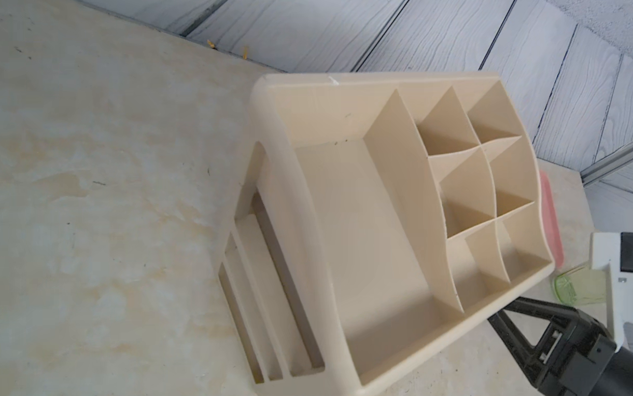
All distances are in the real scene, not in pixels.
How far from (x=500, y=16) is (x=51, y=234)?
0.596m

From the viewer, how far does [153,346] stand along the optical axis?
0.375m

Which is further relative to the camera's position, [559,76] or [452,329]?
[559,76]

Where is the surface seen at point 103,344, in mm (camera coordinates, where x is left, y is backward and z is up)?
(194, -365, -131)

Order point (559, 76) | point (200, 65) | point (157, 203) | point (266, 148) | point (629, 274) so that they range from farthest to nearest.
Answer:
point (559, 76), point (200, 65), point (157, 203), point (629, 274), point (266, 148)

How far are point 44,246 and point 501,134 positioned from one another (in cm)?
42.7

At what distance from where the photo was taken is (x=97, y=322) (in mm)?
371

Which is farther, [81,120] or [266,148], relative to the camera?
[81,120]

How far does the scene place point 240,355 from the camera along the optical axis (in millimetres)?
391

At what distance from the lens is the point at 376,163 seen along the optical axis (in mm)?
249

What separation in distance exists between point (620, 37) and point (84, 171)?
0.750m

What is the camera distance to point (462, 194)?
24.2cm

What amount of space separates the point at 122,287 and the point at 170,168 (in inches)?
5.30

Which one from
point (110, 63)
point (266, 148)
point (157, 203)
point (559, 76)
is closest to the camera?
point (266, 148)

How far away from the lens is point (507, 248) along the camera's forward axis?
0.248 m

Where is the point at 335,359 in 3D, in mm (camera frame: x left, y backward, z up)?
(-10, -170, -76)

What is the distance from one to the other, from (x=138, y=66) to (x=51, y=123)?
112 mm

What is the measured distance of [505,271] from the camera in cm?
23.1

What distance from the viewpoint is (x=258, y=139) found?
0.195 meters

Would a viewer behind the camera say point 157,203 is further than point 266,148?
Yes

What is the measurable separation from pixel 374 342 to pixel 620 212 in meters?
0.827

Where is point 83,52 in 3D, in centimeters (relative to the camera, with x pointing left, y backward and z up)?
(25.7, -47.8, 15.3)

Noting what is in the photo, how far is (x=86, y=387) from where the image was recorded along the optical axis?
348 millimetres
